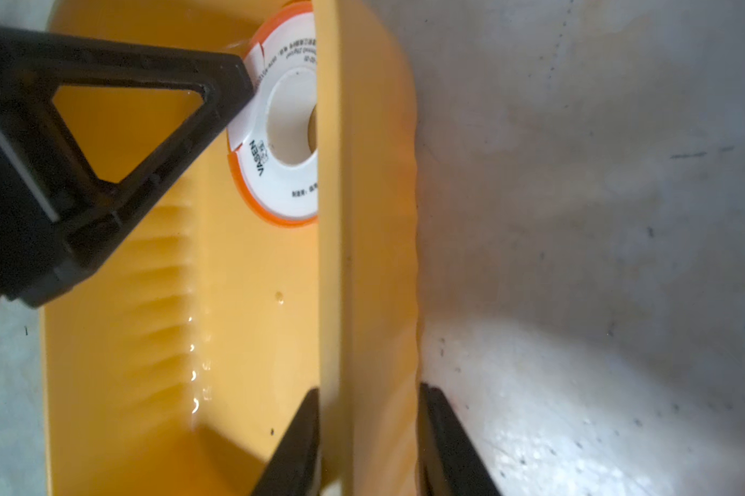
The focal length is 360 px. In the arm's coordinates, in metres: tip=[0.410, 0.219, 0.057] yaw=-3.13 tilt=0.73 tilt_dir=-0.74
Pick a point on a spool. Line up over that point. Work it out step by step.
Spool: at (273, 138)
Where the gripper would land: (426, 354)
Error right in the picture: about -0.049 m
Error up in the picture: about 0.075 m
Picture right, in the arm's axes = (cos(yaw), sin(yaw)) = (cos(-3.13), sin(-3.13)) = (-1.000, -0.012)
Picture up, in the arm's axes = (-sin(yaw), cos(yaw)) = (0.012, -1.000)
Move = error right * picture right + error up * picture up = -0.049 * (-1.000, -0.012) + 0.075 * (0.012, -1.000) = (0.050, -0.074) m
Goal = tip + move = (0.410, 0.219) + (0.050, -0.074) = (0.460, 0.145) m
Length of the move = sqrt(0.050^2 + (-0.074)^2) = 0.089 m
Lined up before moving (within 0.02 m)? 0.089 >= 0.02, so no
